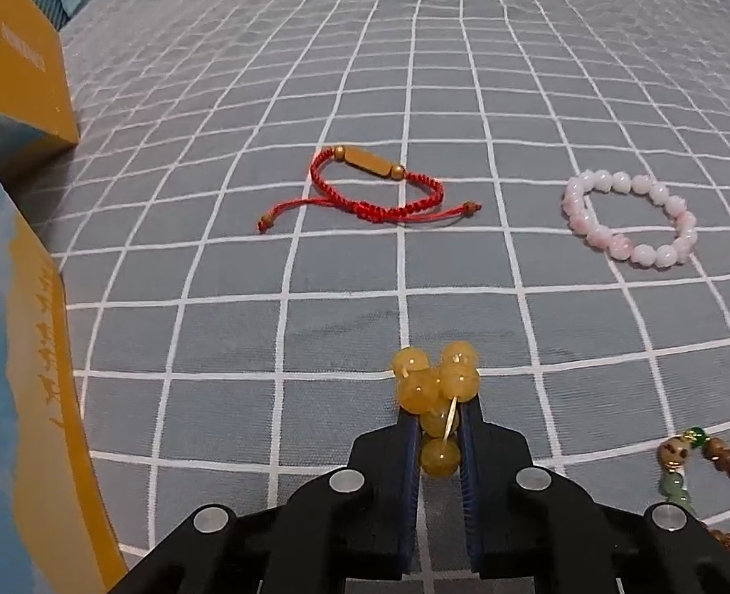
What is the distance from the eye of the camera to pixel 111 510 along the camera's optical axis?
0.459 ft

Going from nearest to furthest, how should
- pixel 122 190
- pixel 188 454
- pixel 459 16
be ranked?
pixel 188 454 < pixel 122 190 < pixel 459 16

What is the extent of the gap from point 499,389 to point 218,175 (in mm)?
198

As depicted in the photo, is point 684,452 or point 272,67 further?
point 272,67

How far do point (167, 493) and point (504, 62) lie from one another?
0.37m

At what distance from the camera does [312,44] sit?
14.50 inches

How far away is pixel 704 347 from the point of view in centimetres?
14.6

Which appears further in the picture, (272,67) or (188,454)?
(272,67)

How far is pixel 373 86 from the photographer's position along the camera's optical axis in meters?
0.30

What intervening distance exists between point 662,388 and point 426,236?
0.12 metres

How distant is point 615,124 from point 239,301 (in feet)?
0.87

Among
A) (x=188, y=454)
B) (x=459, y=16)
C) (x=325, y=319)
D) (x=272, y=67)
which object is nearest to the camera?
(x=188, y=454)

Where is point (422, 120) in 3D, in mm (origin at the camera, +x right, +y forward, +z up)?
(34, 262, 113)

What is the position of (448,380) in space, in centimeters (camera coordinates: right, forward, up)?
(2.0, 10.4, -2.0)

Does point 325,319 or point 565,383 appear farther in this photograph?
point 325,319

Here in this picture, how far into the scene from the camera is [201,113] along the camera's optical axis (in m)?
0.30

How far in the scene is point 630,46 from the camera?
352 millimetres

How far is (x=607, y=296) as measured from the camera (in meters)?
0.17

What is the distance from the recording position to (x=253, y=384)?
164mm

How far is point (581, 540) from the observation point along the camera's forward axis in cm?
5.4

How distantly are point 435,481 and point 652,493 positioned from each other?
0.08m

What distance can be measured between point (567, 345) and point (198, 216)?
194 millimetres

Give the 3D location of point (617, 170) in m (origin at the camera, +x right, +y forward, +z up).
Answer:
(0.146, 0.220, 0.076)
